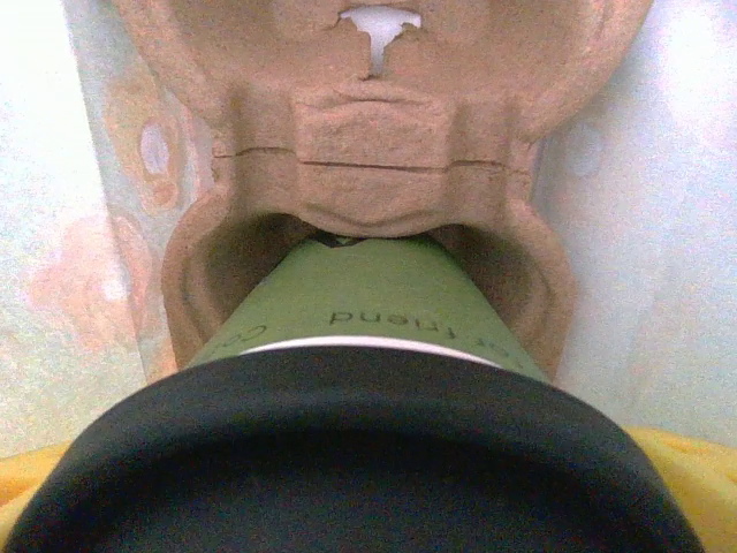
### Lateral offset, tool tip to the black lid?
9 millimetres left

